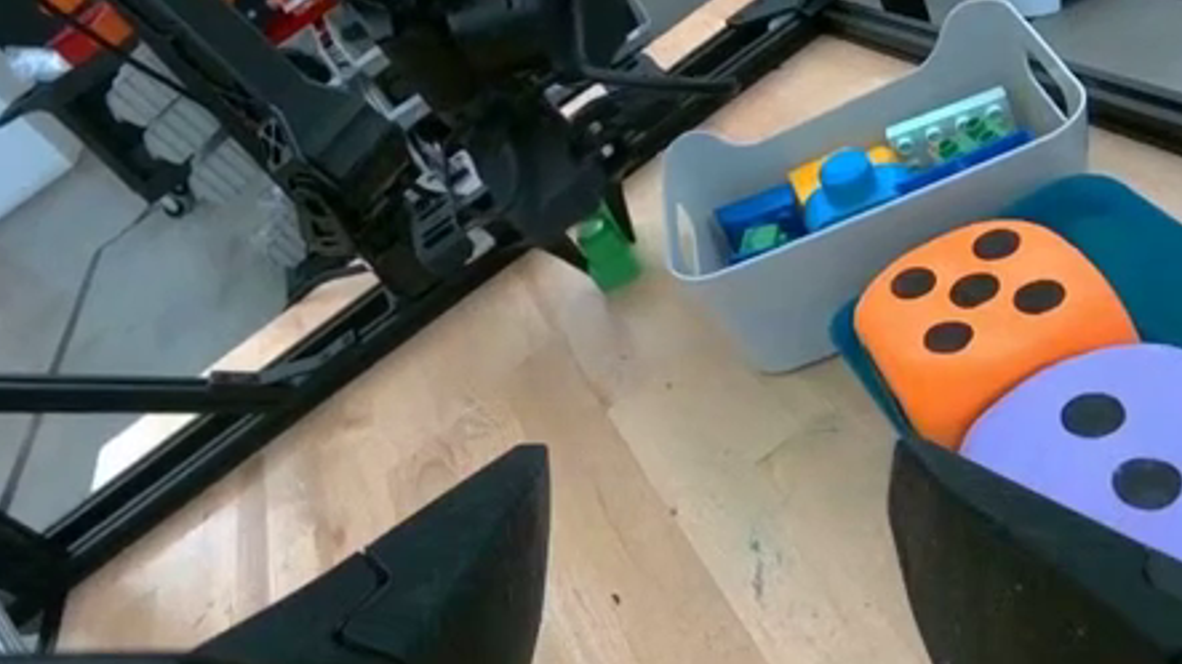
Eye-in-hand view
[request] To move the orange die at (993, 305) onto the spot where the purple die at (1129, 433) is, which way and how far in camera left/right, up/down and forward/back? Use inches.
[reply] 0.7 inches right, 1.5 inches down and 2.1 inches back
[request] In terms of width, is the orange die at (993, 305) larger than 1 inch?
[reply] Yes
